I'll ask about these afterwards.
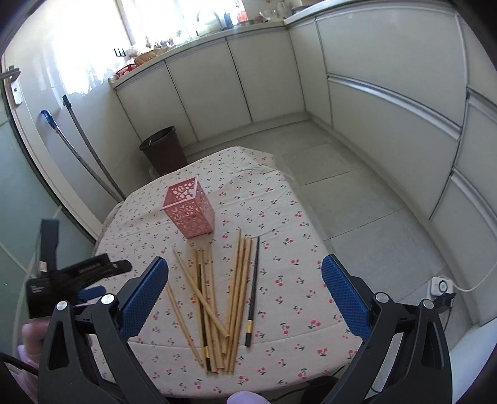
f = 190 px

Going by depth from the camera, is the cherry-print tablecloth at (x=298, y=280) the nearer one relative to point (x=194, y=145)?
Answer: Yes.
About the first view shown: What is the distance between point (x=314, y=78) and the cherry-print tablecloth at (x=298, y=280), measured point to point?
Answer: Approx. 109.1 cm.
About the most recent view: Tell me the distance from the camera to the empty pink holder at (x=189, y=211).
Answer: Approx. 36.0 cm.
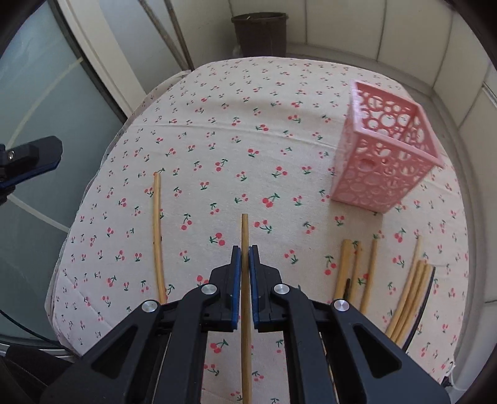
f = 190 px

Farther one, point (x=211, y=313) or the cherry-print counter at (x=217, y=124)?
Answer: The cherry-print counter at (x=217, y=124).
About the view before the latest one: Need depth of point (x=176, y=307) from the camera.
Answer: Approx. 29.4 cm.
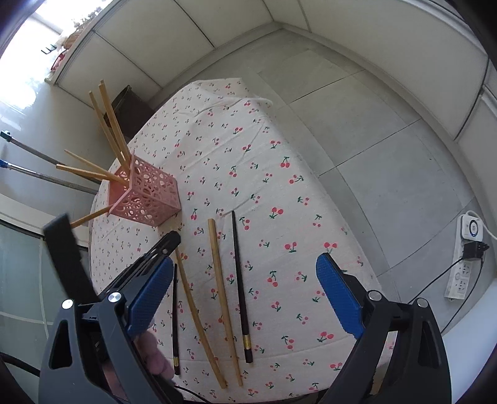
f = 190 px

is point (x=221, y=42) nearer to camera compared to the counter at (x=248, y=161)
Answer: No.
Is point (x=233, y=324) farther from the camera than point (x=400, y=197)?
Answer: No.
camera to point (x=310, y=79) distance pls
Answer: Approx. 59.0 cm.
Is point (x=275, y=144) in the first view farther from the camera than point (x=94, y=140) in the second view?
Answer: Yes.
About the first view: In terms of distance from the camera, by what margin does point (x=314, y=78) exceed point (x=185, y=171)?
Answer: Approx. 25.5 cm.
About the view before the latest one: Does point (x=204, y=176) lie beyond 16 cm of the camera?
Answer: Yes.
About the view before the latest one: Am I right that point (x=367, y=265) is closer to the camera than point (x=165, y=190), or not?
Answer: Yes.
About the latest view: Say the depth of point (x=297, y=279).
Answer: Approx. 19.2 cm.
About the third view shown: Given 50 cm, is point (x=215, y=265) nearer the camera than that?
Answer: Yes.
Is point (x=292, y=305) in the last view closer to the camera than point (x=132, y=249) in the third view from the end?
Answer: Yes.
